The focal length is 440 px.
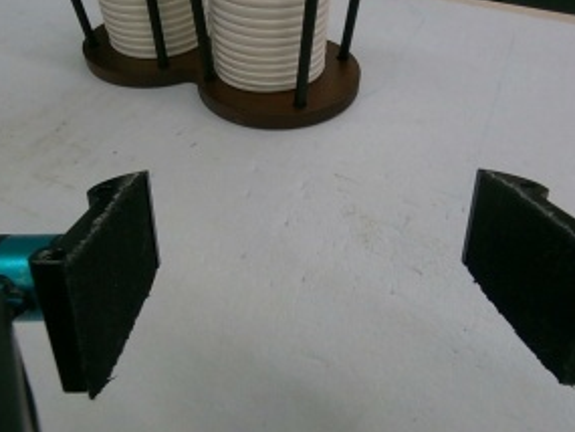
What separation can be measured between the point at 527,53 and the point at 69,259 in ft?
1.176

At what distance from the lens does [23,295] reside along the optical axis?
0.076m

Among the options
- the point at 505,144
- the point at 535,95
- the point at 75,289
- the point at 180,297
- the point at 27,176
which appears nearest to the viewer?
the point at 75,289

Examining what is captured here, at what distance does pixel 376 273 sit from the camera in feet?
0.625

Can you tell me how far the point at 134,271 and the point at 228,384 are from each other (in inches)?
3.17

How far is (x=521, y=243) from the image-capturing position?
91 mm

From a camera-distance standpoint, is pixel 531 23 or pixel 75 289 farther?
pixel 531 23

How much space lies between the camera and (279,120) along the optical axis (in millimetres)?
257

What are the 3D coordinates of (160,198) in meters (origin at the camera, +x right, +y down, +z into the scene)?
(-0.064, -0.009, 0.220)

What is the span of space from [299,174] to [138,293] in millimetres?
149

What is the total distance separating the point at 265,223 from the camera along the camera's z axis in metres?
0.209

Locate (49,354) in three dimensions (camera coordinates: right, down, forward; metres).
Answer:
(-0.090, 0.052, 0.162)

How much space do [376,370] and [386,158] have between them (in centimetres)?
12.3

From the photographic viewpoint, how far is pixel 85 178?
0.230 meters

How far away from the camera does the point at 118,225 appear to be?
8.7cm

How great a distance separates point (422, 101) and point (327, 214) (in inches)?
4.70

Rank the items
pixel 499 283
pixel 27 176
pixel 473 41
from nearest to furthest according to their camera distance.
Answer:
pixel 499 283, pixel 27 176, pixel 473 41

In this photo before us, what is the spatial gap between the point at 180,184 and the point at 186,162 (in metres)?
0.018

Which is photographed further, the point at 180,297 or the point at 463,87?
the point at 463,87

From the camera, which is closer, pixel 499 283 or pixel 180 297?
pixel 499 283

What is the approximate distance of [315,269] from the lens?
0.191 meters

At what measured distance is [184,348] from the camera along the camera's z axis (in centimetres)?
16.5

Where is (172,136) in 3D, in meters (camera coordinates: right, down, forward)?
(-0.068, -0.047, 0.256)
